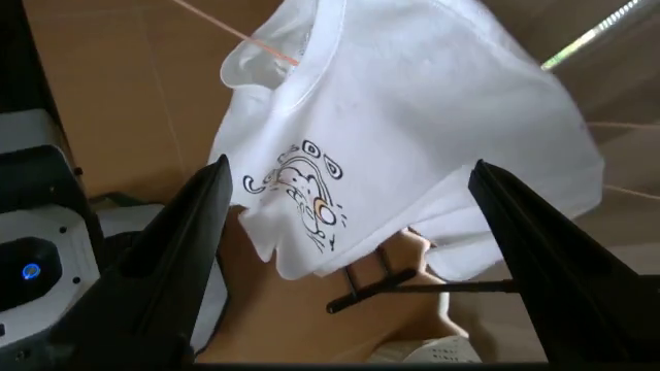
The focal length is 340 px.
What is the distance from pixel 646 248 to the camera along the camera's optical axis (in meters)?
0.645

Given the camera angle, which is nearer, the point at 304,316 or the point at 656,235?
the point at 656,235

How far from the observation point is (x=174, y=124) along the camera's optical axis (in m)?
1.359

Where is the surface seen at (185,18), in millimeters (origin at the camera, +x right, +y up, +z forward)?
(-666, 769, 1518)

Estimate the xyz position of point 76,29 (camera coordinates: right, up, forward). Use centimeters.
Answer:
(-105.7, 64.9, 136.7)

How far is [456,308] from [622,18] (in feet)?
3.734

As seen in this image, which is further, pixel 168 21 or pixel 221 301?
pixel 168 21

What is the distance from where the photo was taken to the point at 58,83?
126.0 cm

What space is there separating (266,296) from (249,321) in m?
0.106

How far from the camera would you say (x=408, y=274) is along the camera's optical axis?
56.28 inches

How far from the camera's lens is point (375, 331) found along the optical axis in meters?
1.332

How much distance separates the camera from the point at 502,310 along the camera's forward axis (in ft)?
3.614

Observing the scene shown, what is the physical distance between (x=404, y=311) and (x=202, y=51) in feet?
4.747

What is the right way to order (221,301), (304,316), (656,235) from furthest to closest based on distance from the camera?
(304,316), (221,301), (656,235)

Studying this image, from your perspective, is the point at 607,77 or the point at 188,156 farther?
the point at 188,156

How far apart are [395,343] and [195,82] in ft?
4.390

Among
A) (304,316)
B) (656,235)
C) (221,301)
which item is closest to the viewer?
(656,235)

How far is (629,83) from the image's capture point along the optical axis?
60.5 cm

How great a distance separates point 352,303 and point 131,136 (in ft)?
3.597

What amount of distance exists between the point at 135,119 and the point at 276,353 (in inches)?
42.07

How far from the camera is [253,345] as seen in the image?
1.201 metres

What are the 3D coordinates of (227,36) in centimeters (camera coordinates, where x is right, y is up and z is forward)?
(-47.8, 69.4, 154.9)

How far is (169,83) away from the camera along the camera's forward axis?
4.604 ft
